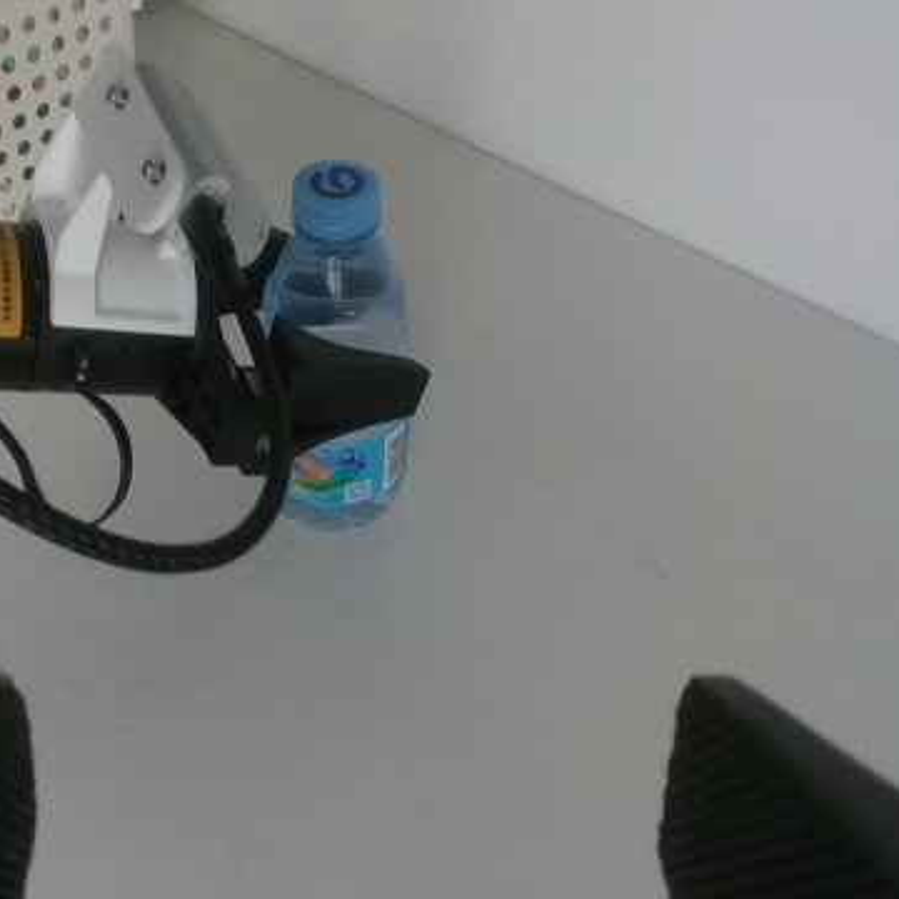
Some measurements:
Quick check: width of the blue cap, in mm?
roughly 31mm
Tell me the distance from the camera to the bottle. [mm]
roughly 417mm
